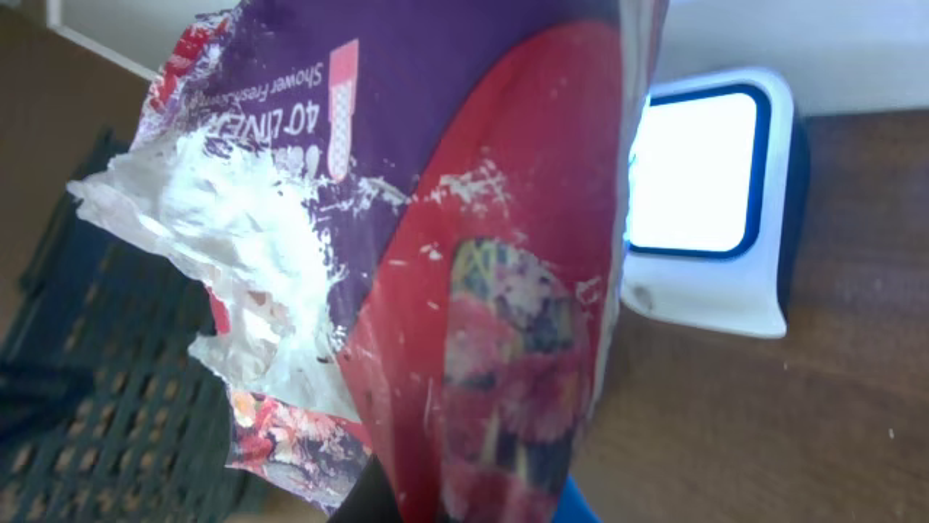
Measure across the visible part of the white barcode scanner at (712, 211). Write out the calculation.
True size ≈ 13.9 cm
Edge pixels: (696, 326), (733, 72)
Size in pixels = √((733 - 696)² + (326 - 72)²) = 257 px
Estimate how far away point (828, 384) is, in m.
0.23
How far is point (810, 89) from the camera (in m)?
0.25
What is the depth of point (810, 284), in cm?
25.2
